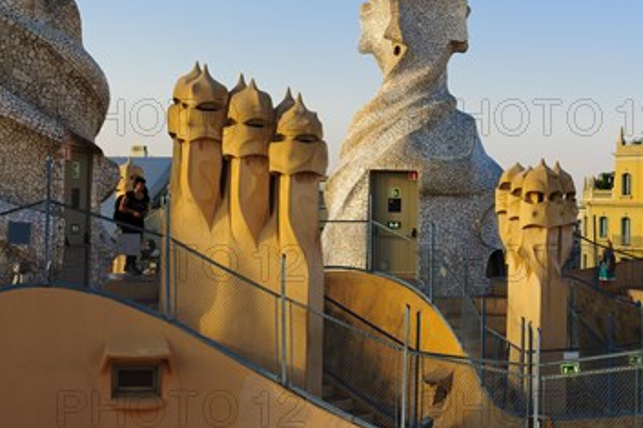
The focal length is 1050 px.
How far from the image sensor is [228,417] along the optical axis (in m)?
9.33

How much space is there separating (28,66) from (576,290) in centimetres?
949

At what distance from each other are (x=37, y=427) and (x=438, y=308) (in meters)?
5.40

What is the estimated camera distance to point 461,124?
18.0 metres

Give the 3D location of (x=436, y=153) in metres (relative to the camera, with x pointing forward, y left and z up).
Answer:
(17.51, -1.88, 0.99)

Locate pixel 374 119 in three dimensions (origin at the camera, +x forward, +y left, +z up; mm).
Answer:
(17799, -885, 1597)

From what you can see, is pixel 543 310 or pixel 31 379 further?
pixel 543 310

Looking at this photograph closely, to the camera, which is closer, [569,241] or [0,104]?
[0,104]

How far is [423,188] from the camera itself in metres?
17.5

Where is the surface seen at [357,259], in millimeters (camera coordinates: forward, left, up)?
(17233, -584, -735)

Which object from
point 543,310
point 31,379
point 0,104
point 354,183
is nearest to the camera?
point 31,379

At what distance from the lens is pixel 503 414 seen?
11409 mm

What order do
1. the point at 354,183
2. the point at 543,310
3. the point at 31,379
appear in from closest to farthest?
the point at 31,379 < the point at 543,310 < the point at 354,183

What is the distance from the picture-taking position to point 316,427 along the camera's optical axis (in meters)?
9.35

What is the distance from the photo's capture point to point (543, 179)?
543 inches

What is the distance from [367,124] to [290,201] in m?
8.01

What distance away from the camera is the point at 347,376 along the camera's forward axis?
36.8ft

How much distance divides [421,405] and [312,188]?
262 centimetres

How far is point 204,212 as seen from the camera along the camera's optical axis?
32.9 feet

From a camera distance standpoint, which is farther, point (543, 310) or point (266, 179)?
point (543, 310)

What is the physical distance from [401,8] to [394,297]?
7.23 meters

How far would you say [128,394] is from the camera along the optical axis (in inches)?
359

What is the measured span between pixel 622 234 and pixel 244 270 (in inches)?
1384
